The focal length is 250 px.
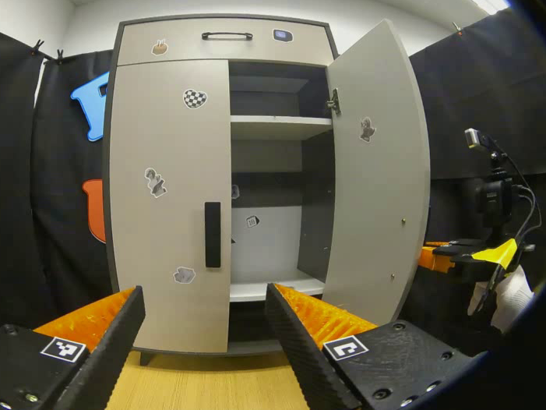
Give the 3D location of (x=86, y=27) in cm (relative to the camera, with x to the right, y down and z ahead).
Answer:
(-106.3, -125.0, 82.5)

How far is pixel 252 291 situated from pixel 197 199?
0.302 metres

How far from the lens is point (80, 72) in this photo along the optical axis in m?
0.682

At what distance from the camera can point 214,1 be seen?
38.49 inches

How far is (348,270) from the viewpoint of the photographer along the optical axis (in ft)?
1.536

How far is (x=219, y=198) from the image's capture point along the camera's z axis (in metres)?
0.459

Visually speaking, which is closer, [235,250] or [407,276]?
[407,276]

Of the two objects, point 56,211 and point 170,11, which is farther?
point 170,11

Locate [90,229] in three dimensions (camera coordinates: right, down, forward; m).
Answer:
(-0.690, 0.129, 0.773)

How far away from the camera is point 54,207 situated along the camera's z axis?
27.51 inches

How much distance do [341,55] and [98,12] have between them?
1645 mm

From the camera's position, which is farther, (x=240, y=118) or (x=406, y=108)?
(x=240, y=118)

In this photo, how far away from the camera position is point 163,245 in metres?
0.449

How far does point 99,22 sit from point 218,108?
1435 millimetres

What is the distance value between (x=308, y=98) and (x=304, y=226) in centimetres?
42.8

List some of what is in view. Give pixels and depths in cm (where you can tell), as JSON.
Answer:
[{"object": "light wooden floor", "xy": [198, 404]}, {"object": "double-door shoe cabinet", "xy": [220, 185], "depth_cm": 45.7}, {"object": "dark vertical handle", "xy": [213, 234], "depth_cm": 44.5}, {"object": "drawer", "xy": [220, 41], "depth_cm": 42.5}]

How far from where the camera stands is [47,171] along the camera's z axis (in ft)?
2.185

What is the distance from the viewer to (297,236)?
820 mm
